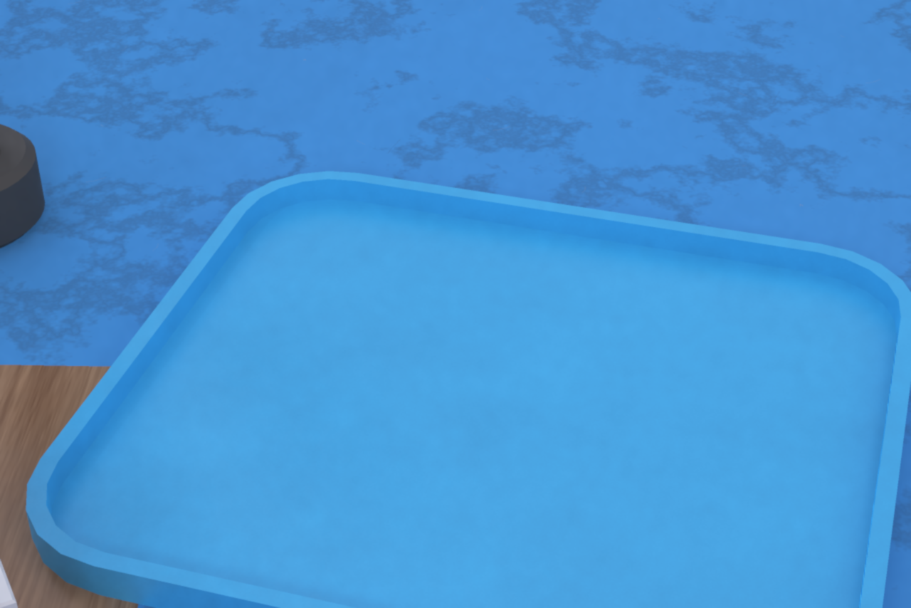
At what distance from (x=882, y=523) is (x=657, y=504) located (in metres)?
0.081

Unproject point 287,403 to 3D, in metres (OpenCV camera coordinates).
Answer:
(-0.067, 0.040, 0.657)

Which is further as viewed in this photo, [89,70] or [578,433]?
[89,70]

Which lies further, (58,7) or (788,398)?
(58,7)

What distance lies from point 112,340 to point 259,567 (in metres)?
0.158

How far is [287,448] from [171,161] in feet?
0.771

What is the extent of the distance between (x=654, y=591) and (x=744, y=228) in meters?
0.244

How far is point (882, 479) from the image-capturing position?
60.0 centimetres

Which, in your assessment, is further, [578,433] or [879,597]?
[578,433]

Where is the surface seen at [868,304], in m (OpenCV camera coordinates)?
(0.178, 0.000, 0.708)

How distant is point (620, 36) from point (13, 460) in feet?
1.459

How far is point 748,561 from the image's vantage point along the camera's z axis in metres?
0.583

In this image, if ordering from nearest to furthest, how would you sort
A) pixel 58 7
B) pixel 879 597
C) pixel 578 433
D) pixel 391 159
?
pixel 879 597 → pixel 578 433 → pixel 391 159 → pixel 58 7

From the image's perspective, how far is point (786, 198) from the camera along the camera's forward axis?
78.4 cm

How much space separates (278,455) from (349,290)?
11.1 cm

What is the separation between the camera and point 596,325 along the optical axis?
2.288ft

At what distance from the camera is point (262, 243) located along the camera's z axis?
0.750 meters

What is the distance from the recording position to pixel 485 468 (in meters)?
0.624

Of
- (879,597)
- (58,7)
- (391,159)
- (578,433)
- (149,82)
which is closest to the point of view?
(879,597)

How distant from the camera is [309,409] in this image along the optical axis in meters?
0.653

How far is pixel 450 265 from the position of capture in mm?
734

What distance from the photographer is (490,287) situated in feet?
2.363

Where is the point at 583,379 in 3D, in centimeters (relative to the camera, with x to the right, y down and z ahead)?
(5.2, 3.1, 66.8)
